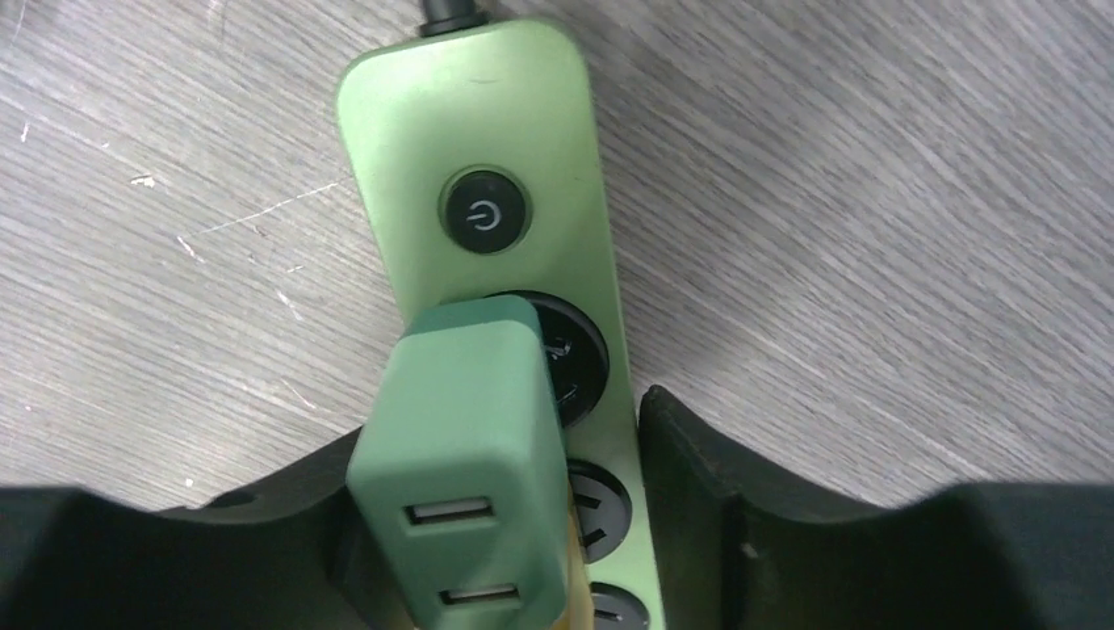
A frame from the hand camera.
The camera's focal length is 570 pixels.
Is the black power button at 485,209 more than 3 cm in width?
no
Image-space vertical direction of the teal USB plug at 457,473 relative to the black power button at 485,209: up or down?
down
